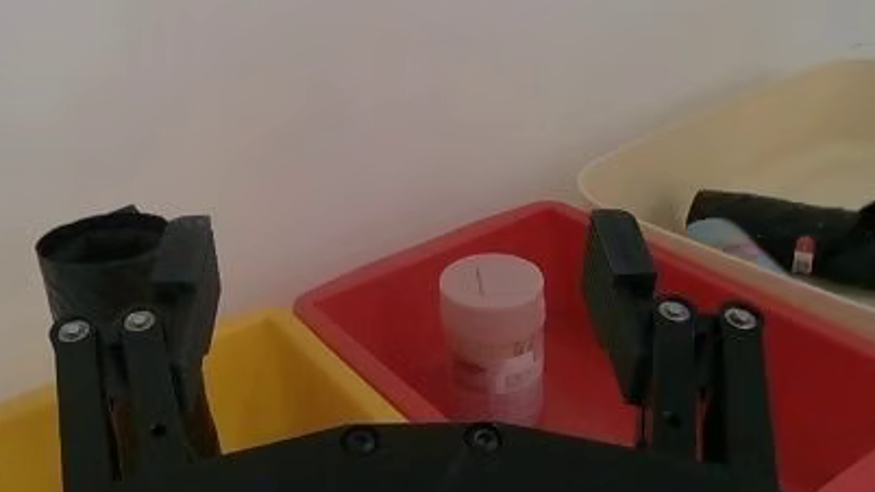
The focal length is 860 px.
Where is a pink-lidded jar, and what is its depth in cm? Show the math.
Location: (493, 292)
Endpoints: (447, 338), (543, 338)
Span in pixels = 543 − 447 = 96 px
Actual span ≈ 4.7 cm
Depth = focal length × actual span ÷ span in pixels = 860 × 4.7 ÷ 96 = 42.1 cm
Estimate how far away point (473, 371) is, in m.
0.422
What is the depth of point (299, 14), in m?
0.442
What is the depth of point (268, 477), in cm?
11.3
